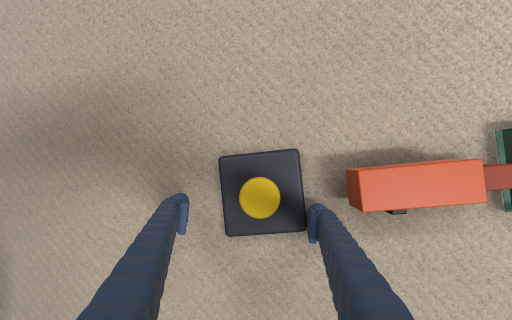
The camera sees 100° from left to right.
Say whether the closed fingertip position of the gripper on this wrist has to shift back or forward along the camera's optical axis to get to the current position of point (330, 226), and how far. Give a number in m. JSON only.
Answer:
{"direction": "back", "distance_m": 0.085}

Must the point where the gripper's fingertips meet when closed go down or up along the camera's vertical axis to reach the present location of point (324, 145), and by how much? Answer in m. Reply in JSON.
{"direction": "up", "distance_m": 0.097}

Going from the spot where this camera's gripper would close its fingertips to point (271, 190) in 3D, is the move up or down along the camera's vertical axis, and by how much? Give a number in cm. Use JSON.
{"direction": "up", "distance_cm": 3.9}

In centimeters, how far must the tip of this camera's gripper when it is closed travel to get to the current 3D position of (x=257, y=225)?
2.4

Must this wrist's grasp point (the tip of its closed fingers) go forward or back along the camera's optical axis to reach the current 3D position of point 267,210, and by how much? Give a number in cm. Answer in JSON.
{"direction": "back", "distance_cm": 2.9}

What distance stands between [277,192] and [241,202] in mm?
47

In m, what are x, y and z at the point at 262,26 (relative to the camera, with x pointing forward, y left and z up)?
(0.318, -0.010, 0.199)

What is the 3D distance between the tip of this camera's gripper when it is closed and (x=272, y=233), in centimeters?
4.5

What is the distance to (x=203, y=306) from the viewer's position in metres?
0.322

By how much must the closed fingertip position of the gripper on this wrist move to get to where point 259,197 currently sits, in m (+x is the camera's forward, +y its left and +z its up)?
(-0.028, -0.014, 0.030)

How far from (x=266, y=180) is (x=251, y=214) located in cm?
4.6

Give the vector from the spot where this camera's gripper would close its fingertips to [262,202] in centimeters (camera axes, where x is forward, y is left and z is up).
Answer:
(-2.9, -1.8, 2.4)

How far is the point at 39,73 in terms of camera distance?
35.3cm

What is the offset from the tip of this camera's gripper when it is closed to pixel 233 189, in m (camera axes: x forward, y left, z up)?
(0.015, 0.023, 0.034)

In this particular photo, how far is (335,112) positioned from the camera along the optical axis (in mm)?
307

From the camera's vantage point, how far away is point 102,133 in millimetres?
341

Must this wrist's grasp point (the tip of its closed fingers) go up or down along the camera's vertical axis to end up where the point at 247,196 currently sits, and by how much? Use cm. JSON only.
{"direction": "up", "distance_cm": 3.1}

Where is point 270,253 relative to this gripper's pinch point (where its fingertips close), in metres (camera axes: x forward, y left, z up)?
(0.020, -0.031, -0.060)

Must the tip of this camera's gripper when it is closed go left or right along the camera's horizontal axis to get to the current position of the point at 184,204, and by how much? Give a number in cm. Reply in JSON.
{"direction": "left", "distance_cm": 7.4}

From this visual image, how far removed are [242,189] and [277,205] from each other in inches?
1.87
